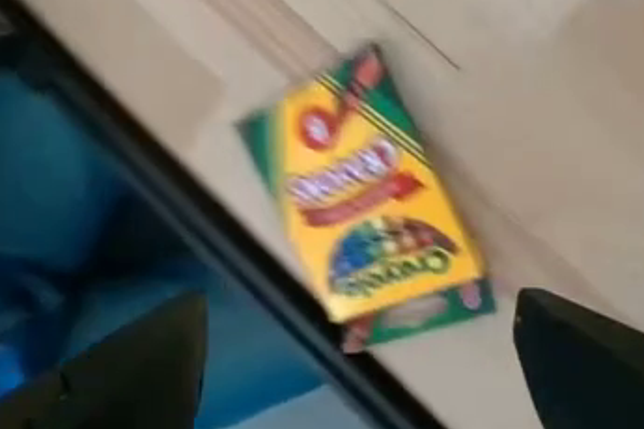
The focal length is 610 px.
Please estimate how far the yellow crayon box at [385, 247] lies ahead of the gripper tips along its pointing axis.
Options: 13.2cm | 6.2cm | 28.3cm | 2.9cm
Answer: 13.2cm
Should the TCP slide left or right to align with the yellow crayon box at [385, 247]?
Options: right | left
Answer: right
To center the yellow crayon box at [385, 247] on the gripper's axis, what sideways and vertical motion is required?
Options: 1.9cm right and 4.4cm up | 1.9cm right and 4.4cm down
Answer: 1.9cm right and 4.4cm down
